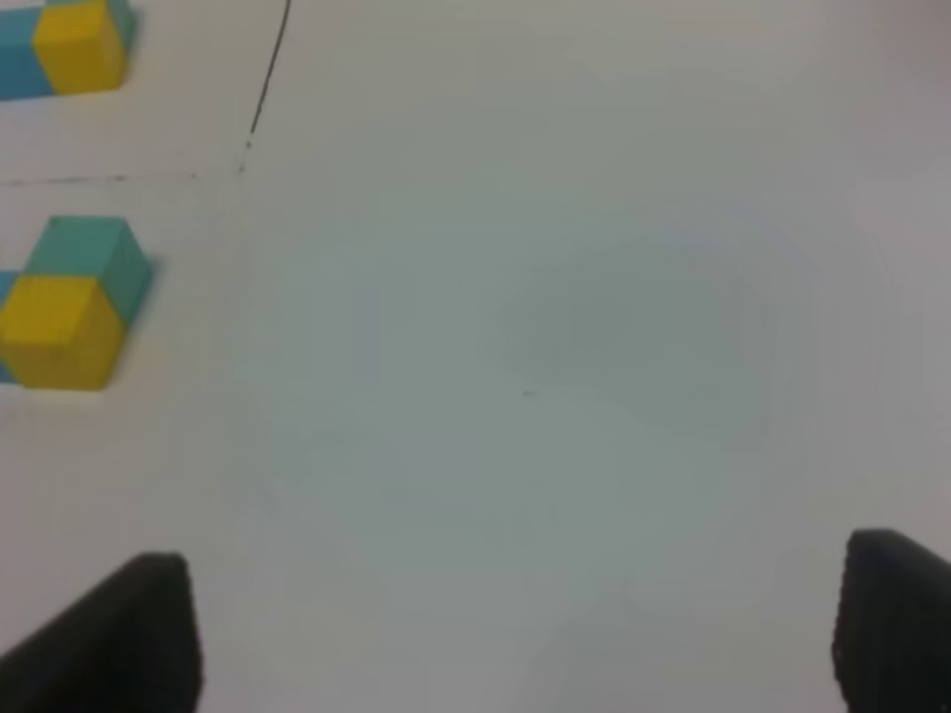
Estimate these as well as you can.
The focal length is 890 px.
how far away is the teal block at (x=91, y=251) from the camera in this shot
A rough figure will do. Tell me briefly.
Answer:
Estimated at 37 cm.
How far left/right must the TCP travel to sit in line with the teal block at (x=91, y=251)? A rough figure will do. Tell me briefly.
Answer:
From here, 16 cm to the left.
